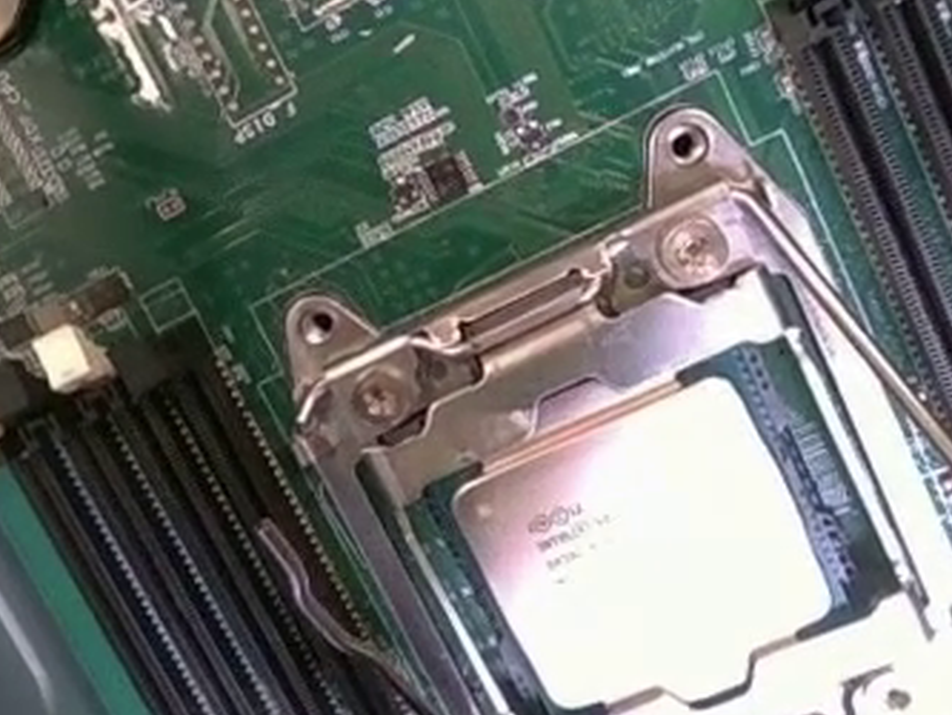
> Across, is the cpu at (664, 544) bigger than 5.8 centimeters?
No
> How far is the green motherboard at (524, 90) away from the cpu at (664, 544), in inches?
2.6 inches
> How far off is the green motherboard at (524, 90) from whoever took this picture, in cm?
15.2 centimeters
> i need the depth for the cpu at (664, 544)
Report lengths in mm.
156 millimeters
